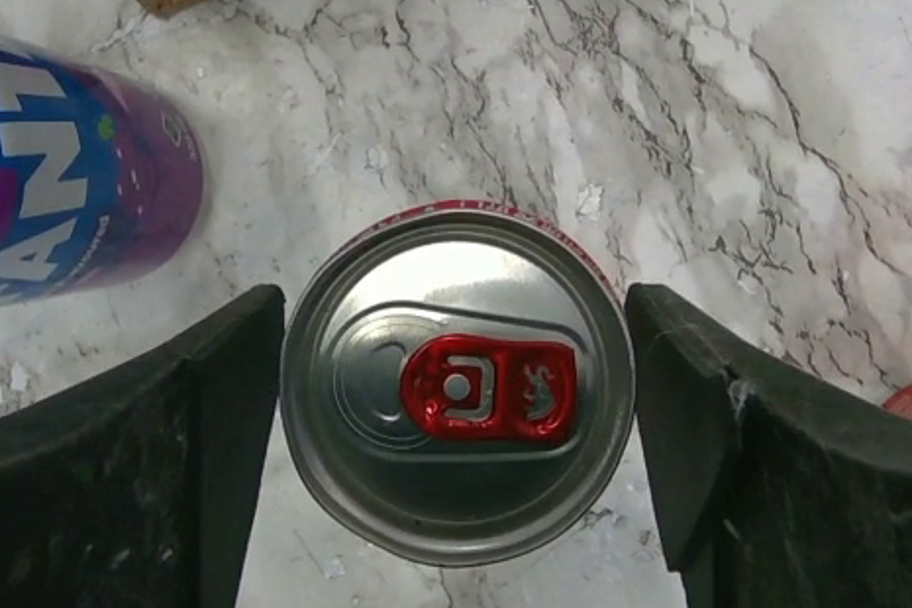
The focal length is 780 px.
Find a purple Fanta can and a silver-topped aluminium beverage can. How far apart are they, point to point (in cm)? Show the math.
Purple Fanta can: pixel (26, 175), depth ≈ 15.0 cm
Silver-topped aluminium beverage can: pixel (457, 365), depth ≈ 11.0 cm
Gap in the image plane ≈ 9.1 cm
Depth gap = 15.0 - 11.0 = 4.0 cm
Straight-line distance = sqrt(gap in the image plane^2 + depth gap^2) = sqrt(9.1^2 + 4.0^2) = 9.9 cm
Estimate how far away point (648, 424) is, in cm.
13.0
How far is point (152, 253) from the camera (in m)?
0.22
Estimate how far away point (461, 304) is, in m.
0.11
